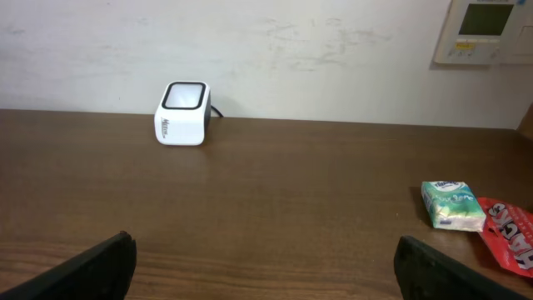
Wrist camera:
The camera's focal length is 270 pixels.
What is the current distance between the fingertips and the red bag at (505, 234)?
Answer: 13.5 in.
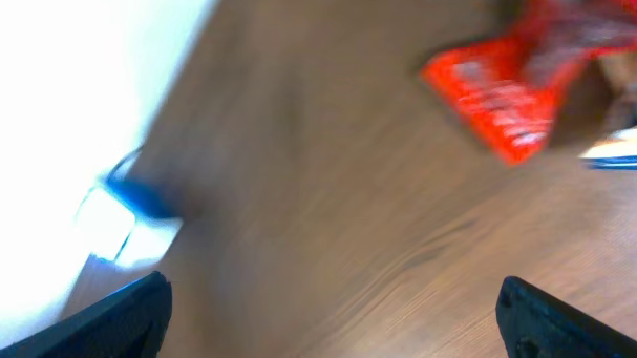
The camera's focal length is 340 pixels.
What is the current distance between the fingertips and the red bag at (502, 79)?
Answer: 11.2 in.
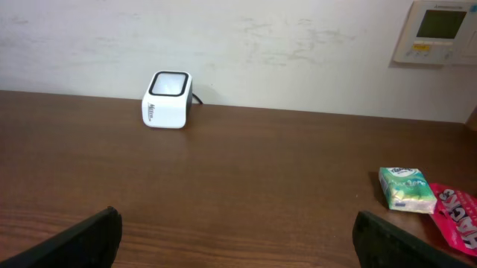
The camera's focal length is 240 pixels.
What is the current distance between the fingertips and the red bag at (455, 216)?
Answer: 13.6 in.
